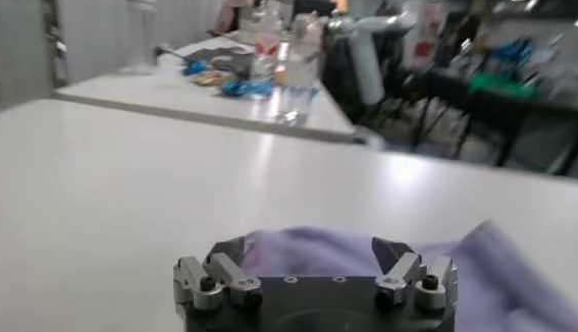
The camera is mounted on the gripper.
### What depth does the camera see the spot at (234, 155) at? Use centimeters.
~49.3 cm

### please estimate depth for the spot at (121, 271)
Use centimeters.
~25.8 cm

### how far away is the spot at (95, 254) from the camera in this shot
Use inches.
~10.6 in

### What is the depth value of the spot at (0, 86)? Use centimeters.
~65.5 cm

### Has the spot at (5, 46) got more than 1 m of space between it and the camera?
no

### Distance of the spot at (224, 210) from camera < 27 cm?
no

